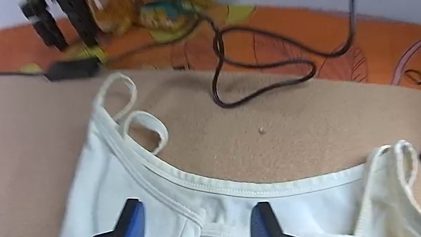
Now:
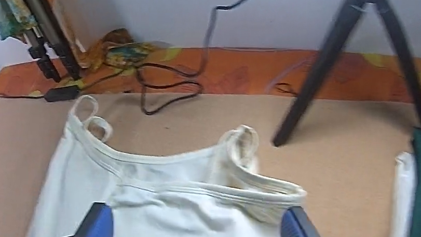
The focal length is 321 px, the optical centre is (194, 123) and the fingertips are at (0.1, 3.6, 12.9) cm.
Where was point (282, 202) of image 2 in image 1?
out of view
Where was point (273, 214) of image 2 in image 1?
out of view
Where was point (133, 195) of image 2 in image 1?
out of view
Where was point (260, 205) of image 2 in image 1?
out of view
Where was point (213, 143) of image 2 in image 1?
[344, 161]
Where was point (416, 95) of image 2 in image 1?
out of view
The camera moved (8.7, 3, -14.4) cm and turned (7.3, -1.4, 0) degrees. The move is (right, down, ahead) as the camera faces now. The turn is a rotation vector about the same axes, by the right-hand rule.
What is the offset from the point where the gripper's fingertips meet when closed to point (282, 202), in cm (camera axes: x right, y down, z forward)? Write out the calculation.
In image 1: out of view, so can't triangulate
Estimated depth ≈ 25.0 cm
Right of the camera ≈ 7.2 cm
Down from the camera ≈ 6.5 cm
From the fingertips = (right, down, depth) - fingertips = (7.2, 6.5, 25.0) - (0.1, 3.6, 12.9) = (7.1, 2.9, 12.1) cm
Is that point where the fingertips would close? no
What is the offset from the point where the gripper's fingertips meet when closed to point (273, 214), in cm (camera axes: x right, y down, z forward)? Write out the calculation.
In image 1: out of view, so can't triangulate
Estimated depth ≈ 25.8 cm
Right of the camera ≈ 6.7 cm
Down from the camera ≈ 7.7 cm
From the fingertips = (right, down, depth) - fingertips = (6.7, 7.7, 25.8) - (0.1, 3.6, 12.9) = (6.6, 4.1, 12.9) cm
Is that point where the fingertips would close? no
